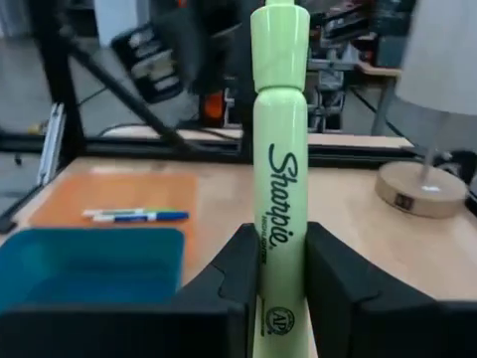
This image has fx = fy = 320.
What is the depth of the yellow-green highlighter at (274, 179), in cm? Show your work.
Real size ≈ 1.4 cm
Edges: (254, 179), (307, 179)
Size in the image = 307 − 254 = 53 px
Distance = focal length × real size / size in the image = 320 × 1.4 / 53 = 8.5 cm
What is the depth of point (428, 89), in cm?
42.8
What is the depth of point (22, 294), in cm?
33.1
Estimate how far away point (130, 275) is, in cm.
35.9
